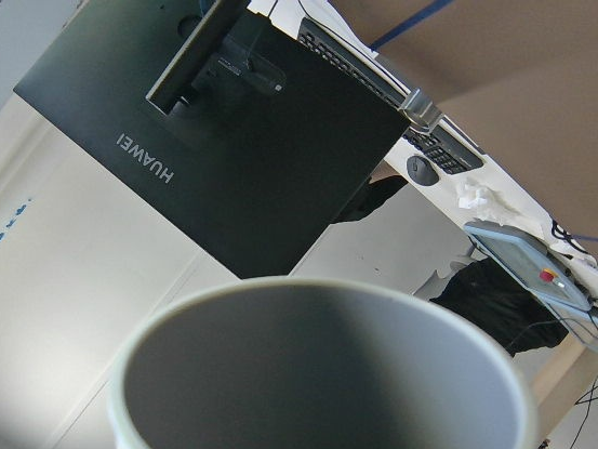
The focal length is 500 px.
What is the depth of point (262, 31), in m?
0.72
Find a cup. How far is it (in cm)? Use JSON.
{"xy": [271, 397], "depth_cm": 15.1}
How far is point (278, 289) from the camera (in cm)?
14.1
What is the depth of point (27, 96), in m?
0.78
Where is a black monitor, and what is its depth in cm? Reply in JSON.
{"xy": [275, 137], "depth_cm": 69.9}
